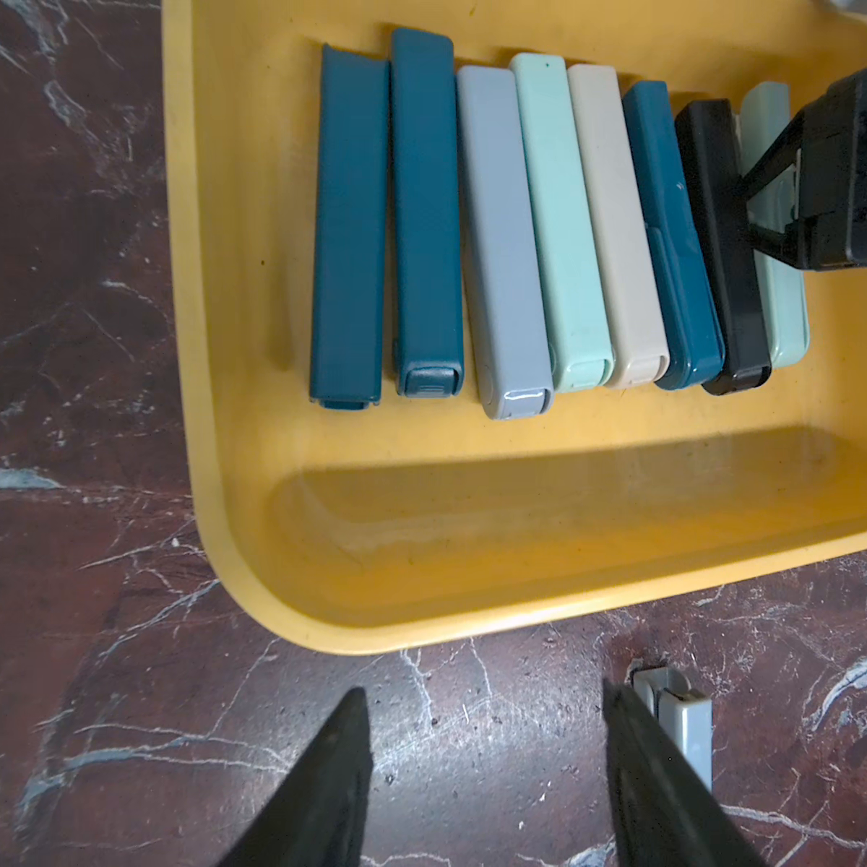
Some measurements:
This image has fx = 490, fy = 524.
[request] Estimate how far the storage box at column 472, row 618 sits to the left or right of the gripper tips.
[reply] Left 0.2 inches.
[request] To center the gripper's aim on the pale green bar at column 787, row 322, which vertical direction in the camera picture?
[reply] Up.
[request] What's the left-right separation from the fingertips to the pale green bar at column 787, row 322?
[reply] Right 6.3 inches.
[request] How far is the storage box at column 472, row 618 beyond where the jaws currently end, along the gripper axis?
[reply] 2.2 inches.
[request] In the direction the gripper is pointing, how far off is the pale green bar at column 787, row 322?
[reply] 7.5 inches.
